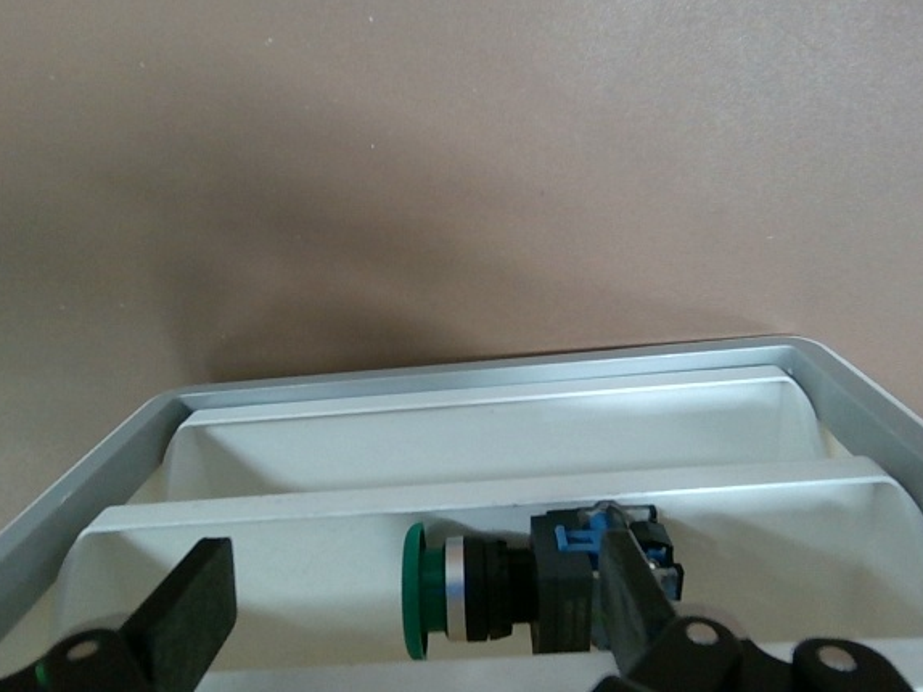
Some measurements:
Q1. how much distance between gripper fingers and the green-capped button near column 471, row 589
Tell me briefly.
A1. I estimate 1.9 cm.

